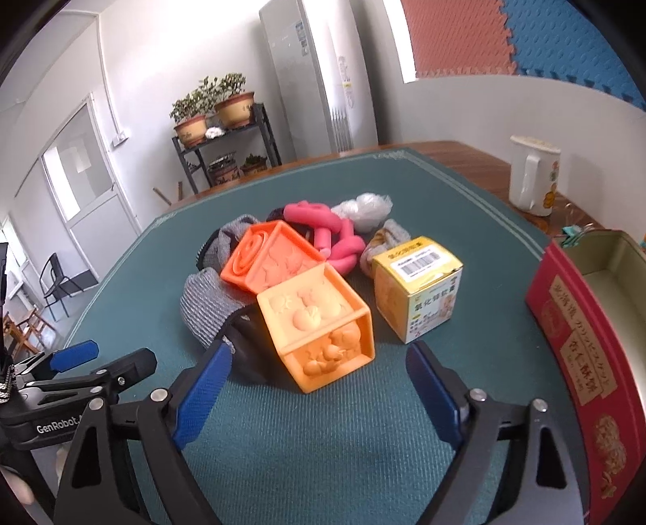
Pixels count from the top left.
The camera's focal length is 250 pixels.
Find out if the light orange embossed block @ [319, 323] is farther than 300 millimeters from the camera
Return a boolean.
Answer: false
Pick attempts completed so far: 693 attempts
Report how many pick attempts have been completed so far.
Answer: 693 attempts
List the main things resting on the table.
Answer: Orange cubes, grey knitted items, pink twisted object, crumpled white item, yellow box, white mug, red box
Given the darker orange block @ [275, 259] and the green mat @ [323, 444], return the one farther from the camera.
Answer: the darker orange block
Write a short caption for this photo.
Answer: Robot gripper facing a cluttered tabletop
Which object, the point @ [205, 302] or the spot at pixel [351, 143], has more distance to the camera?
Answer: the spot at pixel [351, 143]
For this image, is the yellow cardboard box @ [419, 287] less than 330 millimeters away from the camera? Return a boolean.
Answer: true
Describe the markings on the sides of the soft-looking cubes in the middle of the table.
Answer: The cubes have raised, rounded shapes embossed on their sides.
